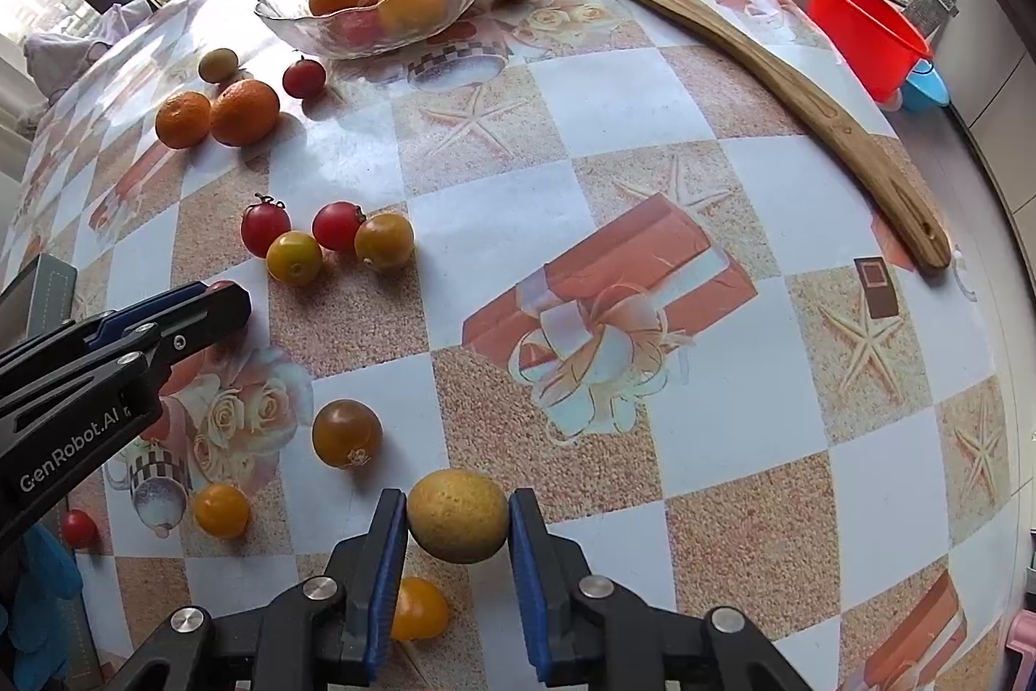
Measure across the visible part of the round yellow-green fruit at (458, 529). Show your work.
True span ≈ 2.5 cm
Endpoints: (458, 468), (458, 564)
Span in pixels = 564 − 468 = 96 px
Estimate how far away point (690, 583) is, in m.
0.12
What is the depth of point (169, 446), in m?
0.18
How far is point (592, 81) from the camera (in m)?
0.15
